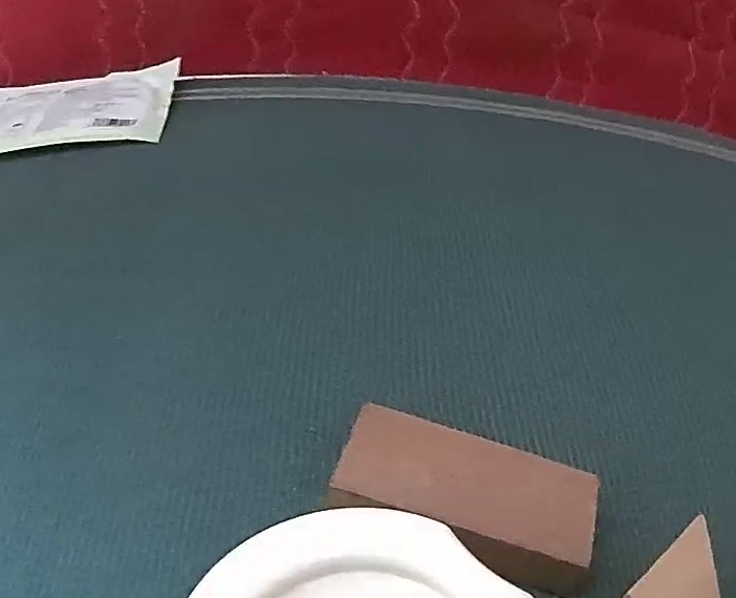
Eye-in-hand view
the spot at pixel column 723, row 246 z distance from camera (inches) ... 11.1
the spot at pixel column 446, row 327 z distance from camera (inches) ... 8.1
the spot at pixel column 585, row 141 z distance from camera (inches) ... 14.0
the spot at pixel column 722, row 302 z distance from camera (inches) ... 9.5
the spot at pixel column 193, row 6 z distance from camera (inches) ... 15.0
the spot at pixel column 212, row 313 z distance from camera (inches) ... 8.0
